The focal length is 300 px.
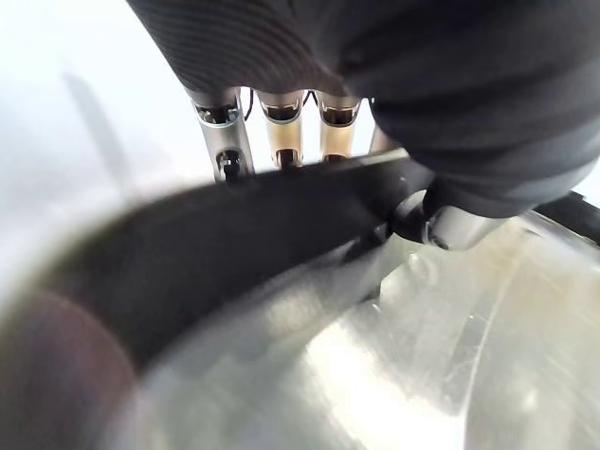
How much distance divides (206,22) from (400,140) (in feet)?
0.170

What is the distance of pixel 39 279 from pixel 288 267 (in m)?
0.145

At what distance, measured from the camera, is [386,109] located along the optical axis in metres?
0.067

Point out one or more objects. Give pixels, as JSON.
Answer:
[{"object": "mirror housing", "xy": [233, 234]}]

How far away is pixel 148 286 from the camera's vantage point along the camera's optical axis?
85mm

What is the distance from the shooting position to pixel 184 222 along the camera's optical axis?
0.277 feet

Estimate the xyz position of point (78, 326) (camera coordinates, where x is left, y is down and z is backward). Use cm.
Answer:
(5.9, 2.7, -7.9)

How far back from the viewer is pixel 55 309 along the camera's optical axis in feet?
0.248

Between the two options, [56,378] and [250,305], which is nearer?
[56,378]

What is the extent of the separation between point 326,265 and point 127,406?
10.2 centimetres

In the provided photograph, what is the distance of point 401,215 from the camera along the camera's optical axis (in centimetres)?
15.2

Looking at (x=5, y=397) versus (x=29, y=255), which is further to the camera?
(x=29, y=255)

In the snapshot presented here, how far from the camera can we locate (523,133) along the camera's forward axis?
5.8cm

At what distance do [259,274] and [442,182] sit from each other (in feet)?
0.243

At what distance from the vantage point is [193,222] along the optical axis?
3.40 inches

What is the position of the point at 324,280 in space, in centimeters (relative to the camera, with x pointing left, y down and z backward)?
(-1.2, 2.8, -14.6)

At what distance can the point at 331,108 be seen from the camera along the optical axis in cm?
11.7

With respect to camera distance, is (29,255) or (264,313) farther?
(29,255)
